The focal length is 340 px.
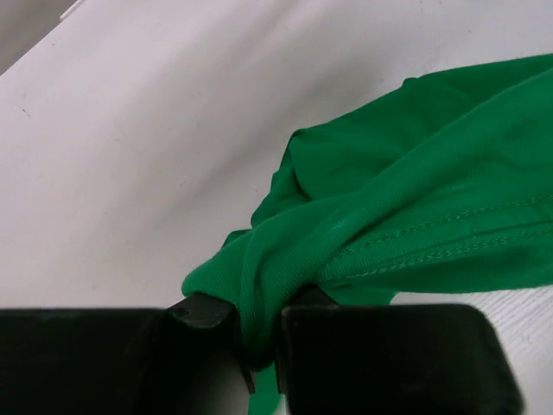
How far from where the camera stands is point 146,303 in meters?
0.357

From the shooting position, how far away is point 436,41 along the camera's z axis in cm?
34.7

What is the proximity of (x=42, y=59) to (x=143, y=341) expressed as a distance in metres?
0.514

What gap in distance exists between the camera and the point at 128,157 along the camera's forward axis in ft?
1.253

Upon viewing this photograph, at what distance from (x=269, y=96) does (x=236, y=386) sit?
33.1cm

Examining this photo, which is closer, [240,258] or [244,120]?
[240,258]

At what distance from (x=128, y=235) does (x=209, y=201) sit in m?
0.099

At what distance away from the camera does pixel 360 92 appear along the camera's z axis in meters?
0.352

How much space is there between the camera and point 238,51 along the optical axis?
14.91 inches

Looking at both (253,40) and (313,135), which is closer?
(313,135)

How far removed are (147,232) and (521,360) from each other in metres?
0.384

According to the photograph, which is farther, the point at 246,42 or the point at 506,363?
the point at 246,42

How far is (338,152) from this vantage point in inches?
11.75

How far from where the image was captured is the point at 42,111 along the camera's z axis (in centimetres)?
40.7

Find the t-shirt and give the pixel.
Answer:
(415,199)

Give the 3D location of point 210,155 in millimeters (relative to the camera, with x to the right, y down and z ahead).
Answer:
(-75, -62, 368)

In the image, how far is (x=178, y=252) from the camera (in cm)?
35.9

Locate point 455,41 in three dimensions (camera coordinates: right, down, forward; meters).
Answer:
(0.182, -0.175, 0.344)
